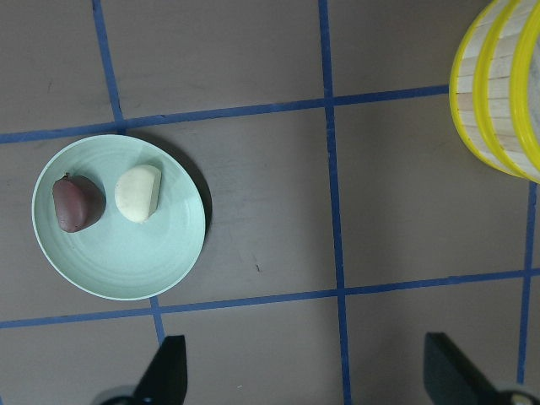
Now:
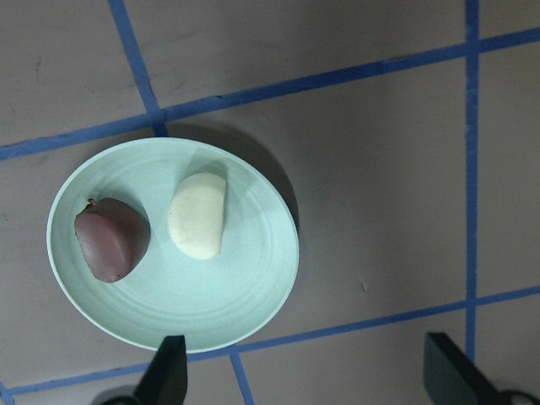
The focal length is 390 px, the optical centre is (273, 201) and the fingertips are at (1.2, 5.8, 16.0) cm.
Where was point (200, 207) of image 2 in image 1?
[137, 182]
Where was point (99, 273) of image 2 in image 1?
[63, 224]
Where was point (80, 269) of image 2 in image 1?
[51, 224]
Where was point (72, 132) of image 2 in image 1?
[63, 129]
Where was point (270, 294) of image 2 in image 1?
[185, 262]
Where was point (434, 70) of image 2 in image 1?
[305, 114]
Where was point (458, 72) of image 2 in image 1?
[320, 117]
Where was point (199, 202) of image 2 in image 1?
[137, 179]
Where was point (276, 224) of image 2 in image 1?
[193, 207]
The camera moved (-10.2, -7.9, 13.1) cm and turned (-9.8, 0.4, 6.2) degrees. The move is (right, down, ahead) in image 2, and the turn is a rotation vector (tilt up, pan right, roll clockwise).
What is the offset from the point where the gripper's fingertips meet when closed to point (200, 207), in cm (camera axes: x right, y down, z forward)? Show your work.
Match in image 1: (137, 182)
Lens distortion: small
Without the rotation = (137, 182) rotated by (9.8, -0.4, -6.2) degrees = (126, 129)
Shift in y = 129 − 207 = -78 px
Pixels from centre = 129 − 201 = -72 px
Depth = (focal length × move down − pixels from centre × move ahead) ÷ shift = (390 × (-7.9) − (-72) × 13.1) ÷ (-78) = (-3081 − (-943.2)) ÷ (-78) = -2137.8 ÷ (-78) = 27.4 cm
Right of the camera = (x − centre x) × depth ÷ focal length = (200 − 273) × 27.4 ÷ 390 = -5.1 cm
Down from the camera = (y − centre y) × depth ÷ focal length = (207 − 201) × 27.4 ÷ 390 = 0.4 cm
From the fingertips = (right, down, depth) − fingertips = (-5.1, 0.4, 27.4) − (1.2, 5.8, 16.0) = (-6.3, -5.4, 11.4) cm
Between the fingers? no
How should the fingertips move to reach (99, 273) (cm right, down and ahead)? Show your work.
Match in image 1: (63, 224)
Lens distortion: small
Without the rotation = (63, 224) rotated by (9.8, -0.4, -6.2) degrees = (60, 180)
Shift in y = 180 − 273 = -93 px
Pixels from centre = 180 − 201 = -21 px
Depth = (focal length × move down − pixels from centre × move ahead) ÷ shift = (390 × (-7.9) − (-21) × 13.1) ÷ (-93) = (-3081 − (-275.1)) ÷ (-93) = -2805.9 ÷ (-93) = 30.2 cm
Right of the camera = (x − centre x) × depth ÷ focal length = (99 − 273) × 30.2 ÷ 390 = -13.5 cm
Down from the camera = (y − centre y) × depth ÷ focal length = (273 − 201) × 30.2 ÷ 390 = 5.6 cm
From the fingertips = (right, down, depth) − fingertips = (-13.5, 5.6, 30.2) − (1.2, 5.8, 16.0) = (-14.7, -0.2, 14.2) cm
Between the fingers? no
